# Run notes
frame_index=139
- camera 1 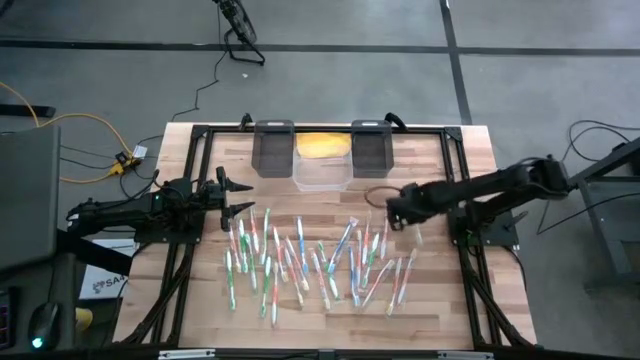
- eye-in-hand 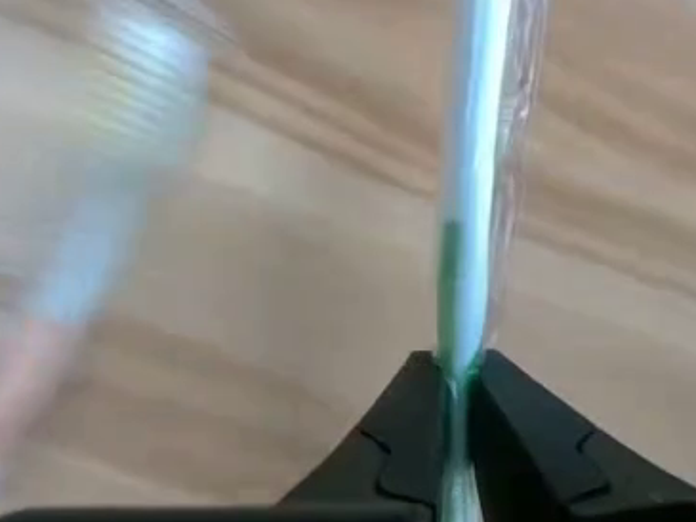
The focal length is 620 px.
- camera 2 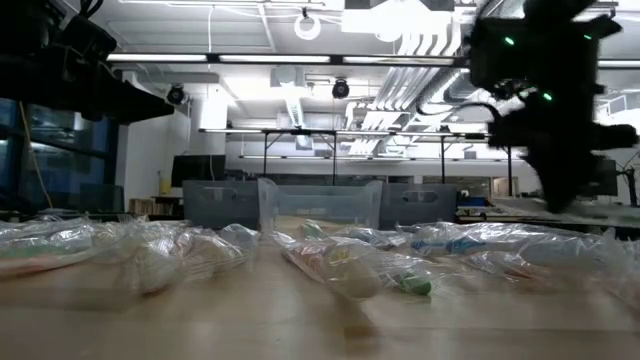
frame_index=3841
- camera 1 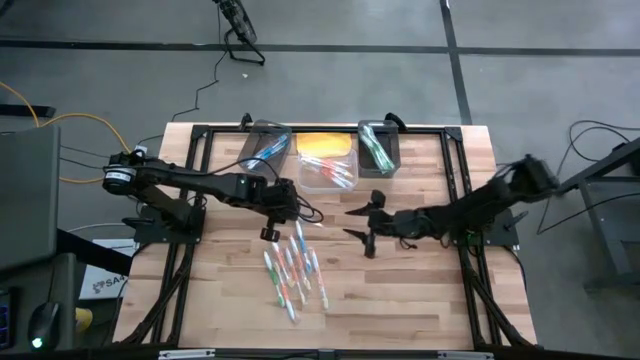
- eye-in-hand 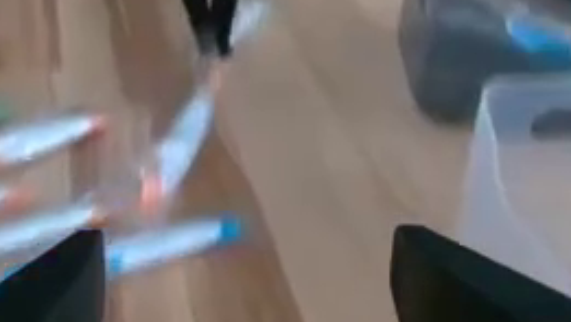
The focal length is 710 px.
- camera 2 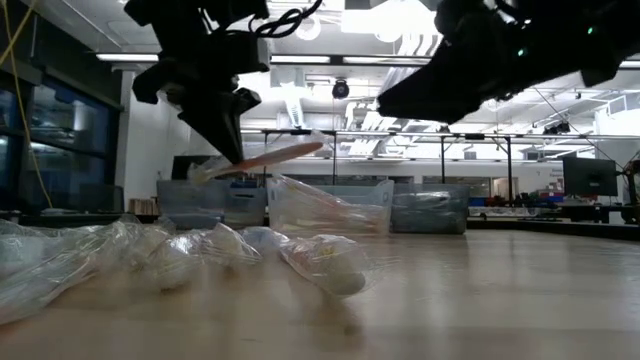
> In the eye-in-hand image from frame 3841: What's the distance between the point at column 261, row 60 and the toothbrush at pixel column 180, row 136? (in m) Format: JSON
{"result_m": 0.100}
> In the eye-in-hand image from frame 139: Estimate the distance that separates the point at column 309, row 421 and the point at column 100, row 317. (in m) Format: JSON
{"result_m": 0.055}
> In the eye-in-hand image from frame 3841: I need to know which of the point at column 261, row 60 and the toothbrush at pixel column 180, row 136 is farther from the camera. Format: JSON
{"result": "point at column 261, row 60"}
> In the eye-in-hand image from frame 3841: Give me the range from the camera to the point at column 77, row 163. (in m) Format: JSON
{"result_m": 0.339}
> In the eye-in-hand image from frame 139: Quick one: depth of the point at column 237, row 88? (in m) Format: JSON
{"result_m": 0.141}
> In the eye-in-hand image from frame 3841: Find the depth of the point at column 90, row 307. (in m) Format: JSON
{"result_m": 0.091}
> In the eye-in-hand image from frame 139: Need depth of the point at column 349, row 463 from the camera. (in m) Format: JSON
{"result_m": 0.065}
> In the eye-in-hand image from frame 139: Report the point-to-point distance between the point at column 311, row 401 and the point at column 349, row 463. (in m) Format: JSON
{"result_m": 0.088}
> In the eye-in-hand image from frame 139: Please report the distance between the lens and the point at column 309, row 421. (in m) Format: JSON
{"result_m": 0.153}
